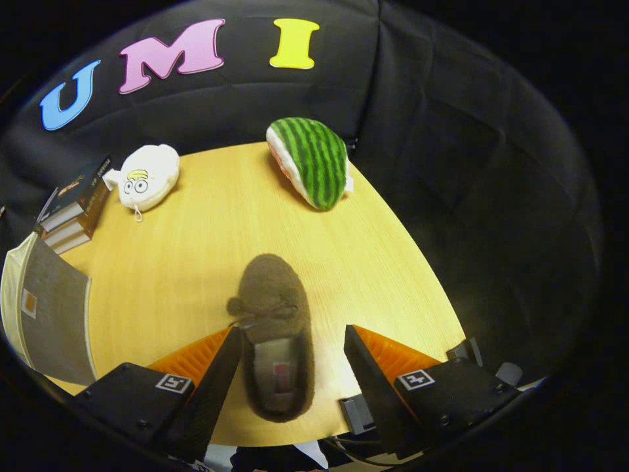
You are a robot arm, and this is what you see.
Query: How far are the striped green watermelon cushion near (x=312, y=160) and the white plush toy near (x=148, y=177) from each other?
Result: 13.5 in
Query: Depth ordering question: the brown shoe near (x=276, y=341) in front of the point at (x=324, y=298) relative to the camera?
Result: yep
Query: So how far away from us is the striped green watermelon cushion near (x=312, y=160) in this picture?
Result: 14.3 in
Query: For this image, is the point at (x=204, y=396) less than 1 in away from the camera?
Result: nope
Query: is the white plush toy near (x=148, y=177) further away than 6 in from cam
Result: yep
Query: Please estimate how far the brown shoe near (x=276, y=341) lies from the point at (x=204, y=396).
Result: 6.0 in
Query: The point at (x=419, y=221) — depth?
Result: 31.4 in
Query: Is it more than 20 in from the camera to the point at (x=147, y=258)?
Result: nope
